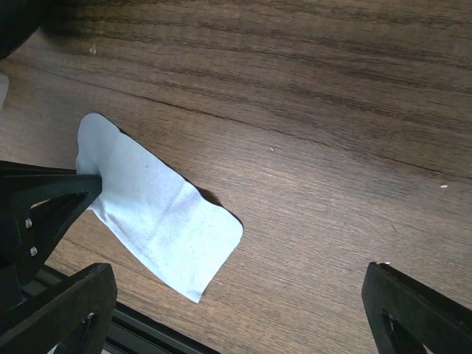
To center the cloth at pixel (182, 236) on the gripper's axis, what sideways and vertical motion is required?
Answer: You'd move 1.5 inches to the left and 1.9 inches down.
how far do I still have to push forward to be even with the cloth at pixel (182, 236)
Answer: 3.5 inches ahead.
